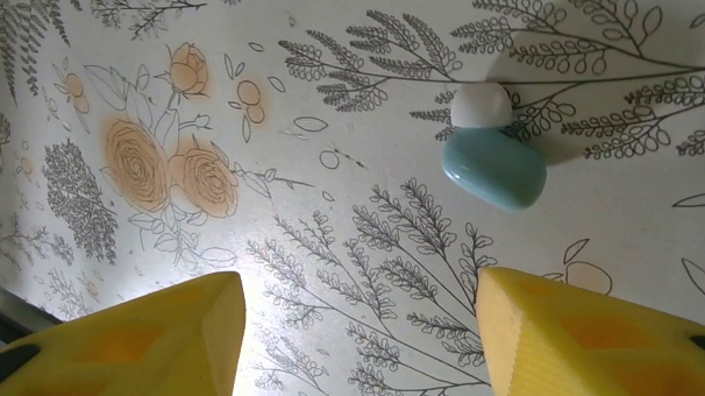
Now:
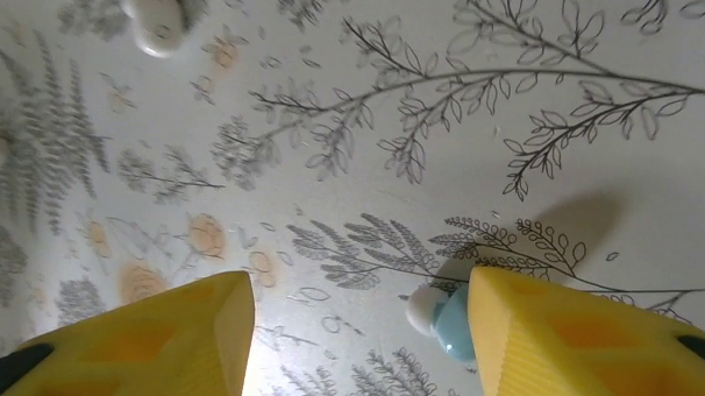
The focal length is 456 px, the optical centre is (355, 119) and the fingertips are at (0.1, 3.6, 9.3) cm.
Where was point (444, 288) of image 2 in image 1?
[467, 96]
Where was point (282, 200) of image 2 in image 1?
[272, 10]
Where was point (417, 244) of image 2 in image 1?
[435, 41]
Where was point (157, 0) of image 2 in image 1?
out of view
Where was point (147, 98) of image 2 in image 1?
out of view
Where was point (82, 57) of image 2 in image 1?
out of view
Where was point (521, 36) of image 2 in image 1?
out of view
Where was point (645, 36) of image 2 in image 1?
out of view
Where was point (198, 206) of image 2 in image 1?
[178, 35]
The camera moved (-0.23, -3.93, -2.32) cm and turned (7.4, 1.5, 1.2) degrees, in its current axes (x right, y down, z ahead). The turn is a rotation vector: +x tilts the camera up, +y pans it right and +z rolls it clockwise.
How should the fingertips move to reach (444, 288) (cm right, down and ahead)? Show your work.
Same point in image 1: (467, 96)
Lens distortion: small
Without the rotation = (467, 96) rotated by (-7.4, -1.5, -1.2) degrees = (455, 153)
Shift in y = 153 - 288 = -135 px
Pixels from centre = 153 - 119 = 34 px
Depth = (focal length * move down - pixels from centre * move ahead) / shift = (456 * (-3.93) - 34 * (-2.32)) / (-135) = (-1792.08 - (-78.88)) / (-135) = -1713.2 / (-135) = 12.7 cm
Right of the camera = (x - centre x) * depth / focal length = (444 - 355) * 12.7 / 456 = 2.5 cm
Down from the camera = (y - centre y) * depth / focal length = (288 - 119) * 12.7 / 456 = 4.7 cm
From the fingertips = (right, down, depth) - fingertips = (2.5, 4.7, 12.7) - (0.1, 3.6, 9.3) = (2.4, 1.1, 3.4) cm
Would the fingertips close on that exact spot? no
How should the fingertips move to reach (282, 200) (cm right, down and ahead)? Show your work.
Same point in image 1: (272, 10)
Lens distortion: small
Without the rotation = (272, 10) rotated by (-7.4, -1.5, -1.2) degrees = (260, 72)
Shift in y = 72 - 200 = -128 px
Pixels from centre = 72 - 119 = -47 px
Depth = (focal length * move down - pixels from centre * move ahead) / shift = (456 * (-3.93) - (-47) * (-2.32)) / (-128) = (-1792.08 - 109.04) / (-128) = -1901.12 / (-128) = 14.9 cm
Right of the camera = (x - centre x) * depth / focal length = (282 - 355) * 14.9 / 456 = -2.4 cm
Down from the camera = (y - centre y) * depth / focal length = (200 - 119) * 14.9 / 456 = 2.6 cm
From the fingertips = (right, down, depth) - fingertips = (-2.4, 2.6, 14.9) - (0.1, 3.6, 9.3) = (-2.5, -1.0, 5.6) cm
Would the fingertips close on that exact spot? no
